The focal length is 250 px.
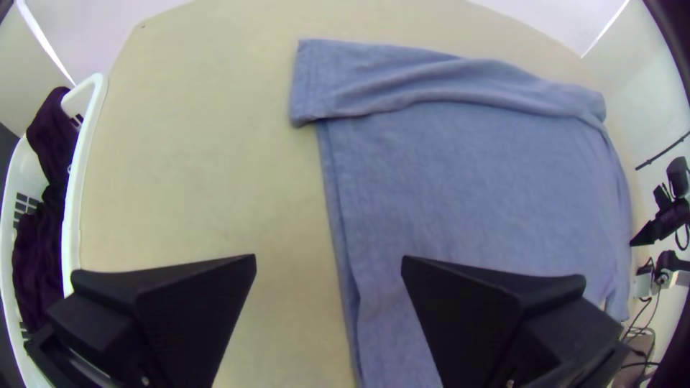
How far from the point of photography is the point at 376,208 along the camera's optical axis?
0.583 ft

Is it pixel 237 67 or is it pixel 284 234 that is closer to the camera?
pixel 284 234

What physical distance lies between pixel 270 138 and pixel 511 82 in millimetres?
301

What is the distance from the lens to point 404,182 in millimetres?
186

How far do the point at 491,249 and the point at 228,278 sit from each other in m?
0.20

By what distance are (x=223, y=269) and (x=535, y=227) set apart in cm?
26.4

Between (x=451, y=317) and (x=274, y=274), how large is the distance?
0.399ft

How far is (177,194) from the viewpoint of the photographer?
0.17 metres

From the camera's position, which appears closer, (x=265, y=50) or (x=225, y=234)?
(x=225, y=234)

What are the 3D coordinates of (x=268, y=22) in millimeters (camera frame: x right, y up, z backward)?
(-71, 211, -237)

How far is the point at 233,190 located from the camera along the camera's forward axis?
176mm

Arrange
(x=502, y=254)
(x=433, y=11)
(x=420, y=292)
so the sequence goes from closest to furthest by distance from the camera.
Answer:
(x=420, y=292) < (x=502, y=254) < (x=433, y=11)

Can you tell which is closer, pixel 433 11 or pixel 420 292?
pixel 420 292

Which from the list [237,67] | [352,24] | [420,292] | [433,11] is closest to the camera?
[420,292]

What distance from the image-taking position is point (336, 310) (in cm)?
15.7

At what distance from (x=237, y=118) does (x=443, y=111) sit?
19.0cm

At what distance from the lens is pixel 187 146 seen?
0.18 meters

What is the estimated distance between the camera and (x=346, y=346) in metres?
0.15

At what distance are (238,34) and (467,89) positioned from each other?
0.26 meters

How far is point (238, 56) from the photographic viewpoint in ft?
0.71

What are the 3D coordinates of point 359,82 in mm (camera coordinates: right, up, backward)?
(27, 100, -198)

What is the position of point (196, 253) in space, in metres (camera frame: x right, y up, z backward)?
(-0.096, -0.041, -0.161)

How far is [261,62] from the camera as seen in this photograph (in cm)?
21.5
